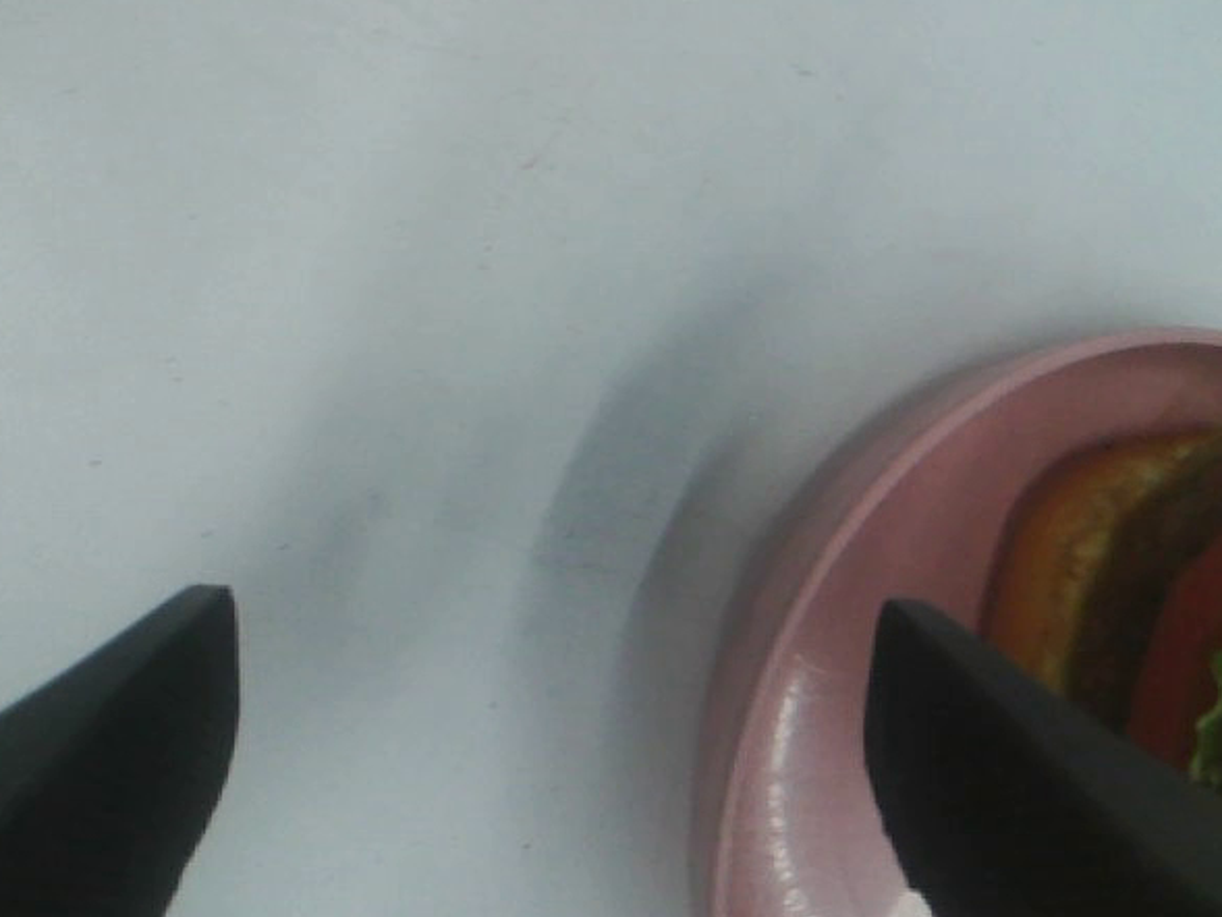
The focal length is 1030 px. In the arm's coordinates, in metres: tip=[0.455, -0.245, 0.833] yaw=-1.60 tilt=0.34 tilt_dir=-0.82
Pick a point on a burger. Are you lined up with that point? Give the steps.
Burger: at (1108, 606)
Spot straight below the gripper: (452, 508)
Gap right in the image: about 0.119 m
Gap up in the image: about -0.016 m
Image right, in the arm's axes = (cos(yaw), sin(yaw)) = (cos(-1.60), sin(-1.60)) = (-0.029, -1.000)
Image up, in the arm's axes = (-sin(yaw), cos(yaw)) = (1.000, -0.029)
Move = gap right * image right + gap up * image up = 0.119 * (-0.029, -1.000) + (-0.016) * (1.000, -0.029) = (-0.019, -0.119) m
Goal = tip + move = (0.455, -0.245) + (-0.019, -0.119) = (0.436, -0.364) m
Distance to move = sqrt((-0.019)^2 + (-0.119)^2) = 0.121 m
Lined up (within 0.02 m)? 0.121 >= 0.02, so no
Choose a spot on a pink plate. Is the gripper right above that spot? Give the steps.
Pink plate: at (901, 517)
Spot straight below the gripper: (452, 508)
Gap right in the image: about 0.092 m
Gap up in the image: about -0.004 m
Image right, in the arm's axes = (cos(yaw), sin(yaw)) = (cos(-1.60), sin(-1.60)) = (-0.029, -1.000)
Image up, in the arm's axes = (-sin(yaw), cos(yaw)) = (1.000, -0.029)
Move = gap right * image right + gap up * image up = 0.092 * (-0.029, -1.000) + (-0.004) * (1.000, -0.029) = (-0.007, -0.092) m
Goal = tip + move = (0.455, -0.245) + (-0.007, -0.092) = (0.448, -0.337) m
Distance to move = sqrt((-0.007)^2 + (-0.092)^2) = 0.092 m
Lined up (within 0.02 m)? 0.092 >= 0.02, so no
